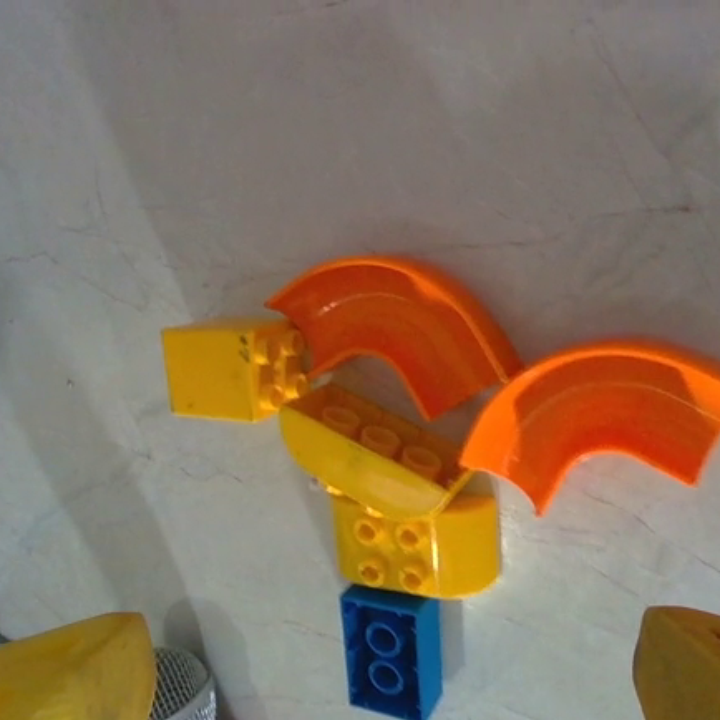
**Question:** From the camera's view, to catch the blue brick near (392,631) before it topples sideways into the orange arch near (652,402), put the support on its left or right side? Answer in JSON.
**Answer:** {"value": "right"}

**Question:** To grab the blue brick near (392,631) from the side while staying clear of the yellow lego near (233,369), approach from its right or left side, camera's view? Answer in JSON.
**Answer:** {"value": "right"}

**Question:** Which way does the yellow lego near (233,369) slide in the picture if it's pulled toward the orange arch, right or left? Answer in JSON.
**Answer:** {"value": "right"}

